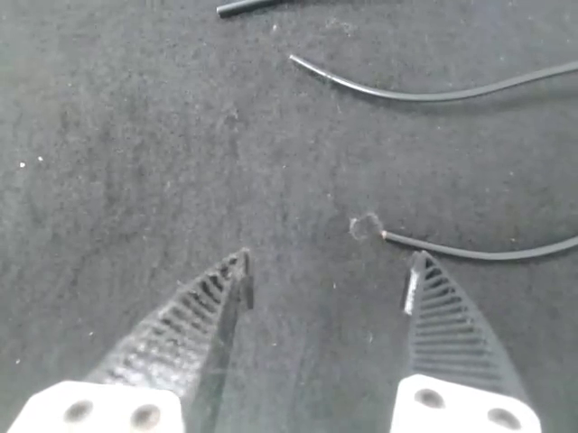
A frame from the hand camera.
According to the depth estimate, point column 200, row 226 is 15.9cm from the camera.
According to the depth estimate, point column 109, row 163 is 16.7cm from the camera.
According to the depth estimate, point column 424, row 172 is 15.1cm from the camera.
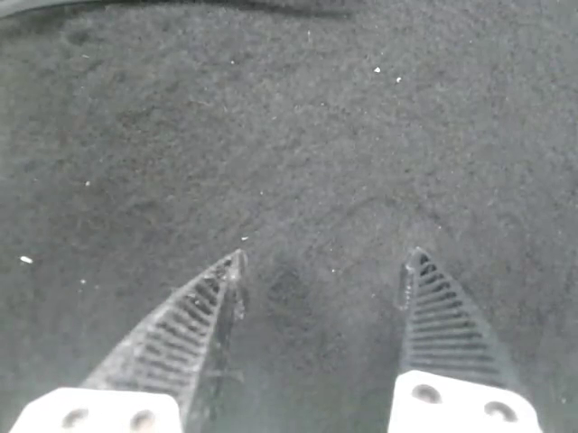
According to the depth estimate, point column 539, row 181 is 15.3cm from the camera.
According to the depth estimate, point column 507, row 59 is 15.8cm from the camera.
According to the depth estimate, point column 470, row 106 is 15.4cm from the camera.
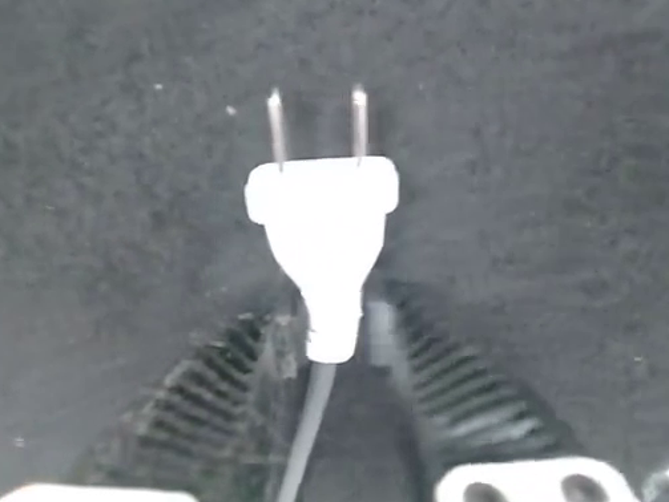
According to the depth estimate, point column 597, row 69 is 9.6cm from the camera.
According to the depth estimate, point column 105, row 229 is 10.7cm from the camera.
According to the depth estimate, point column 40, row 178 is 10.2cm from the camera.
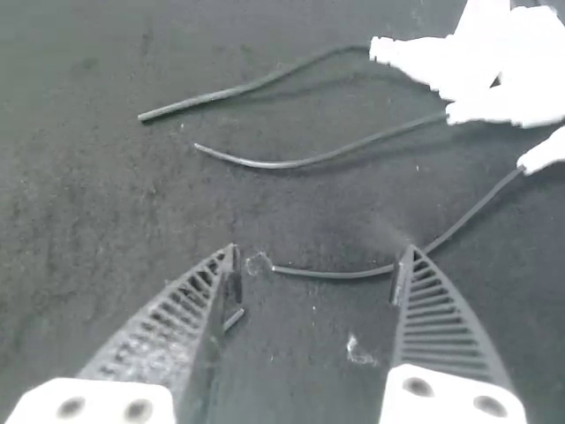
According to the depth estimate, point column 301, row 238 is 18.6cm from the camera.
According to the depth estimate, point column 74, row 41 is 24.3cm from the camera.
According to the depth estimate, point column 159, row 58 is 23.1cm from the camera.
